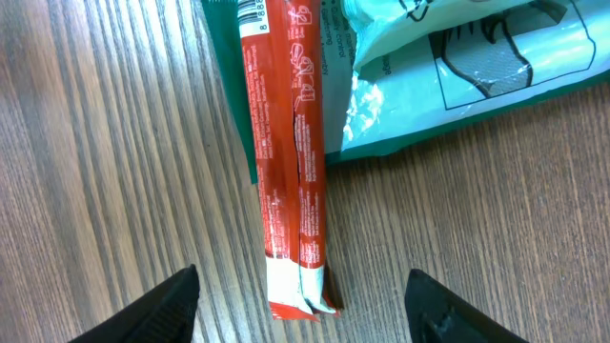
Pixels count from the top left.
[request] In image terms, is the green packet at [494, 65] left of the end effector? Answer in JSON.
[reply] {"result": false}
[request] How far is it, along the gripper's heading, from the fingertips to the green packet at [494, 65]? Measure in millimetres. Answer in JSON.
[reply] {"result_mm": 25}
